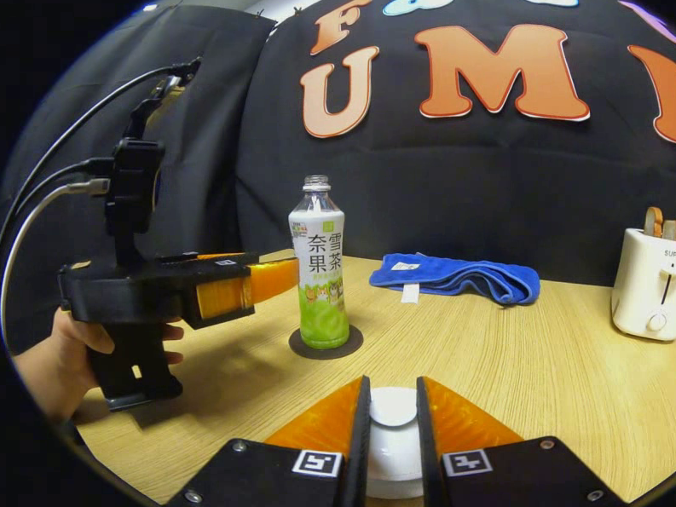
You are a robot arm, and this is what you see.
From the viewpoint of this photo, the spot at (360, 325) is 35.6 cm away.
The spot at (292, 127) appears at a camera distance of 75.6 cm.
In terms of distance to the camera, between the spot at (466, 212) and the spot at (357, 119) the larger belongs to the spot at (357, 119).
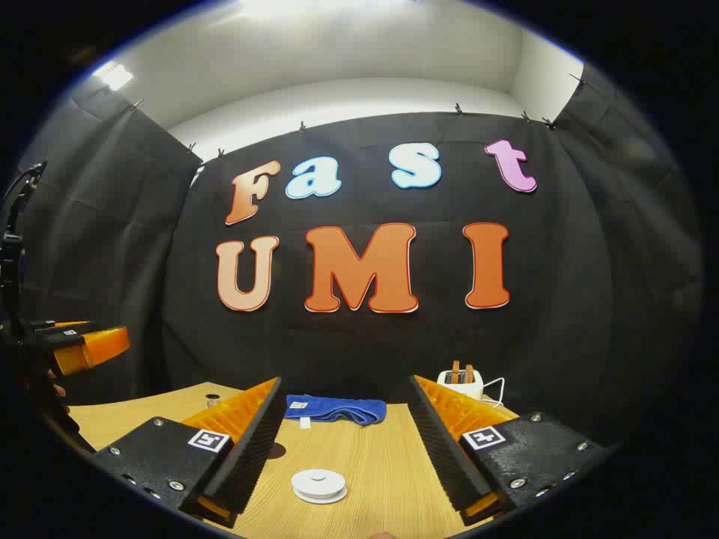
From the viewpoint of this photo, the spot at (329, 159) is 89.2 cm away.
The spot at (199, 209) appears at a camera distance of 95.9 cm.
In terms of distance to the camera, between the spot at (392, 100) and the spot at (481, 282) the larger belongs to the spot at (392, 100).
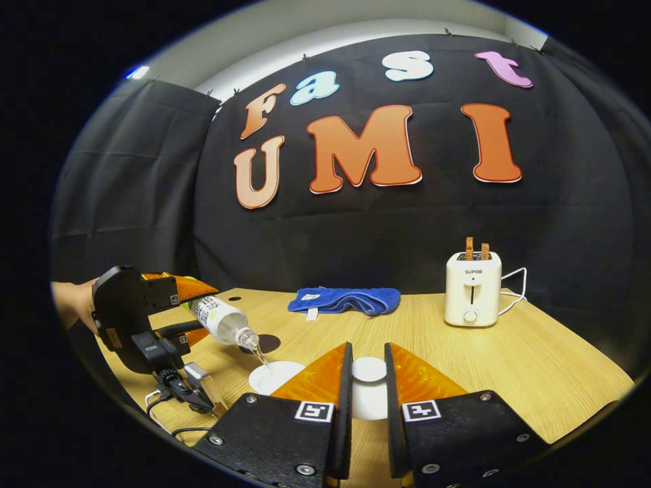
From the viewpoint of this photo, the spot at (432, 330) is 36.4 cm away.
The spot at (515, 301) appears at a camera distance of 35.6 cm.
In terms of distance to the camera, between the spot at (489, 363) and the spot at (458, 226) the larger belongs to the spot at (458, 226).
